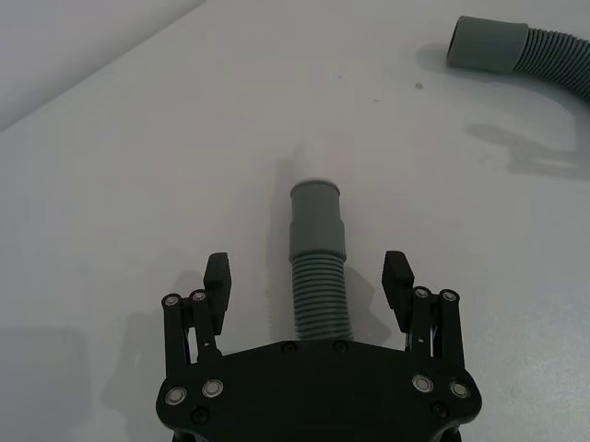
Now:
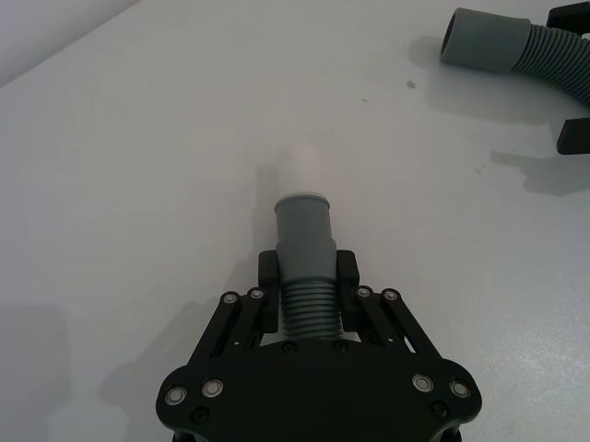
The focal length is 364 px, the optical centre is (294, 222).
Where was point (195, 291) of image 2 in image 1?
hidden
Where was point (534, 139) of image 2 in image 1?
[536, 134]
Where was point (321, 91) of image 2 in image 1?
[334, 93]
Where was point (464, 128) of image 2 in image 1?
[468, 124]
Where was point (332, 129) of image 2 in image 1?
[344, 126]
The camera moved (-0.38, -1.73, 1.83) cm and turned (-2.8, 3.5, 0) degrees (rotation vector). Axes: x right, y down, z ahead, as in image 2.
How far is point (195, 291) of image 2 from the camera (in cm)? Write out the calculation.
Same point in image 1: hidden, so can't triangulate
Depth: about 15.7 cm
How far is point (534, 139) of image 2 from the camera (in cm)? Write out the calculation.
Same point in image 1: (536, 134)
Lens distortion: small
Without the rotation = (536, 134) rotated by (2.8, -3.5, 0) degrees = (508, 119)
Disparity in x = 508 - 534 = -26 px
Pixels from centre = 508 - 294 = 214 px
Depth = (focal length * move right - pixels from centre * move ahead) / disparity = (364 * (-0.38) - 214 * 1.83) / (-26) = (-138.32 - 391.62) / (-26) = -529.94 / (-26) = 20.4 cm
